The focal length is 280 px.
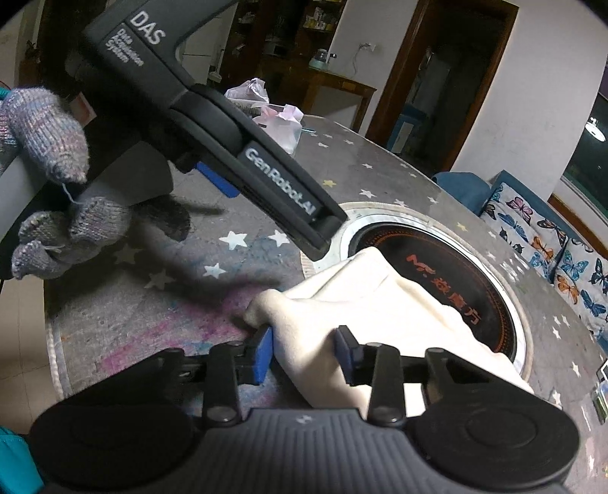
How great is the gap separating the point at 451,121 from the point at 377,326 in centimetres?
418.7

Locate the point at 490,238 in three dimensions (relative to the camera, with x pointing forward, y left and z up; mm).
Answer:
(463, -362, 46)

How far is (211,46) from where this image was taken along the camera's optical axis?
309.7 cm

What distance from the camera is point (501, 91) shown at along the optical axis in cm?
141.7

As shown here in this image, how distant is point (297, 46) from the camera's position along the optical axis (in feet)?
9.082

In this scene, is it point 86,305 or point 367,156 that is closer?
point 86,305

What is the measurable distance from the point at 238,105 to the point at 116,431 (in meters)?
0.558

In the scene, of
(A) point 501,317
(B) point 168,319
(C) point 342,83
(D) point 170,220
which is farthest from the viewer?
(C) point 342,83

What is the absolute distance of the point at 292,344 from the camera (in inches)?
5.49

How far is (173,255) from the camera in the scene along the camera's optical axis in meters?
0.209

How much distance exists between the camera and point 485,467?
3.3cm

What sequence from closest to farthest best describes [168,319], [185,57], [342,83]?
[168,319] → [342,83] → [185,57]

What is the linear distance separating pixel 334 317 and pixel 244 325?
0.204 feet

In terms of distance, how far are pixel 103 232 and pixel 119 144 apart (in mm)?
42

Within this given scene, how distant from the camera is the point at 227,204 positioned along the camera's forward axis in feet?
0.927

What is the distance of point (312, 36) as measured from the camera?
8.395ft

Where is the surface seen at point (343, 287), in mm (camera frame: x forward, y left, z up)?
(200, -27, -18)

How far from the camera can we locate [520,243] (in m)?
1.353

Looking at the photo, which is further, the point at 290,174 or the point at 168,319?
the point at 168,319

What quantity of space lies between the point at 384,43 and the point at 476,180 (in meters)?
1.620

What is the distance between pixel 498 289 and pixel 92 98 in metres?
0.467

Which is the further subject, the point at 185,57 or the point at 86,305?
the point at 185,57

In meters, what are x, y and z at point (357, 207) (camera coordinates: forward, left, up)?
(0.367, -0.069, 0.074)
